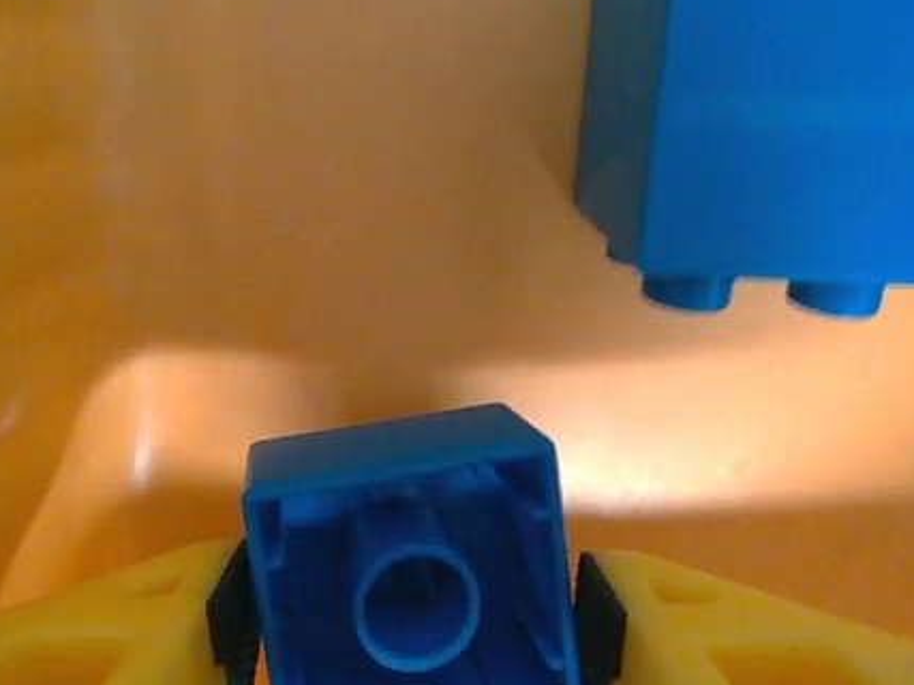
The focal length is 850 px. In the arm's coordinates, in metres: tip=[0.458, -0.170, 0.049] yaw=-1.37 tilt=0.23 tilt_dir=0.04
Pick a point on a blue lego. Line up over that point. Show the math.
Blue lego: at (412, 617)
Spot straight below the gripper: (419, 588)
Offset right in the picture: about -0.001 m
Offset up in the picture: about -0.002 m
Picture right, in the arm's axes = (cos(yaw), sin(yaw)) = (cos(-1.37), sin(-1.37)) = (0.199, -0.980)
Picture up, in the arm's axes = (-sin(yaw), cos(yaw)) = (0.980, 0.199)
Move = offset right * picture right + offset up * picture up = -0.001 * (0.199, -0.980) + (-0.002) * (0.980, 0.199) = (-0.002, 0.001) m
Target = tip + move = (0.458, -0.170) + (-0.002, 0.001) = (0.456, -0.169) m
Distance to move = sqrt((-0.002)^2 + 0.001^2) = 0.002 m
Already lined up (within 0.02 m)? 0.002 < 0.02, so yes
